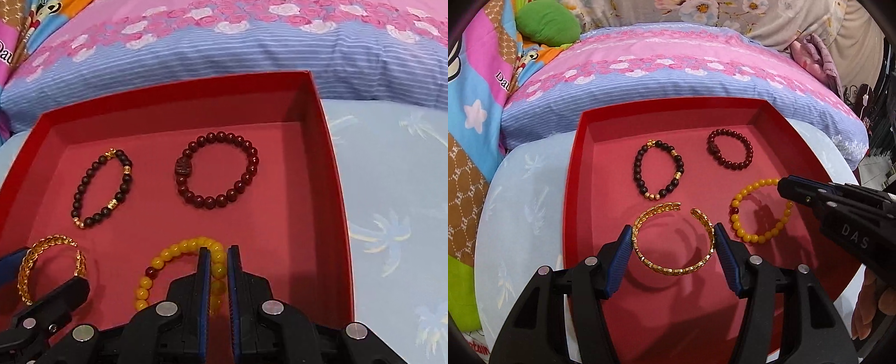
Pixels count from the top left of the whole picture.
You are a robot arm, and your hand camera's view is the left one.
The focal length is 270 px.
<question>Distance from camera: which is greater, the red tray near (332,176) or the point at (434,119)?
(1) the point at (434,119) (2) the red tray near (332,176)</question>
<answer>1</answer>
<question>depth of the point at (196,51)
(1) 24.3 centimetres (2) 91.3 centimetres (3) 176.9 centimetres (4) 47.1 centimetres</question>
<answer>1</answer>
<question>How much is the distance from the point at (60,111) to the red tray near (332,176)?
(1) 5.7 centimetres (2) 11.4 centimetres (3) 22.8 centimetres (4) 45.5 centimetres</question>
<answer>3</answer>
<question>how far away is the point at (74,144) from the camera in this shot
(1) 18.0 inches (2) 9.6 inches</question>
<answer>2</answer>
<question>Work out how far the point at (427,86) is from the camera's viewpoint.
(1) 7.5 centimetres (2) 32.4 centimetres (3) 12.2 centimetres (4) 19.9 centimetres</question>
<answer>4</answer>
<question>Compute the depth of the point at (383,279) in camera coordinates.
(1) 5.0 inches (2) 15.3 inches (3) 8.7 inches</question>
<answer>1</answer>
